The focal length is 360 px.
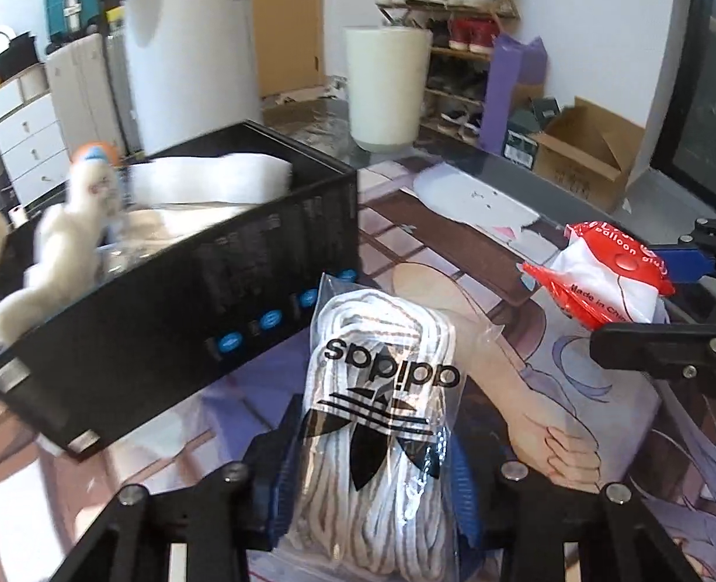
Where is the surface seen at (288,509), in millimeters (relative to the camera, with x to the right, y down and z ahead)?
(-18, 54, 76)

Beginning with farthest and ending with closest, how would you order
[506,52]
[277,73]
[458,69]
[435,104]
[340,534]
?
[277,73] → [435,104] → [458,69] → [506,52] → [340,534]

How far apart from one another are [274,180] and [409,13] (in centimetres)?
186.0

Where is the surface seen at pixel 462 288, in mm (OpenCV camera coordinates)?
(60, -2, 203)

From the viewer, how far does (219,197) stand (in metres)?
0.160

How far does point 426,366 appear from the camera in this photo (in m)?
0.114

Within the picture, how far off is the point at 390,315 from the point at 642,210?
1659mm

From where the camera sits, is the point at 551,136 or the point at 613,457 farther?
the point at 551,136

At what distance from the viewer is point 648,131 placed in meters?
1.016

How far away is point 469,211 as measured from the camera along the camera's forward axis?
26.6cm

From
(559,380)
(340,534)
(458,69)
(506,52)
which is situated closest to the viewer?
(340,534)

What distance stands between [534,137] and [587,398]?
3.909 ft

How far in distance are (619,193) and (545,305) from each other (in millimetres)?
1246

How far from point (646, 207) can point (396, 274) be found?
5.497 feet

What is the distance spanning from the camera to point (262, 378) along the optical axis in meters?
0.160

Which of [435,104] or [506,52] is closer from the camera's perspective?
[506,52]

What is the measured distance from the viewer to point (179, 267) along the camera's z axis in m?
0.113

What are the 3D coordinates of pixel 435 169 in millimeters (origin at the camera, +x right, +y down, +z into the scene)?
(72, -115, 320)

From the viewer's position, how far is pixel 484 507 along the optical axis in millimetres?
67

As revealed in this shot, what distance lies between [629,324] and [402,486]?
94mm

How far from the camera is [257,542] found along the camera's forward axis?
6.2 cm

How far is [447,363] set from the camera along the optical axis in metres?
0.114

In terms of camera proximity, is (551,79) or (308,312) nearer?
(308,312)
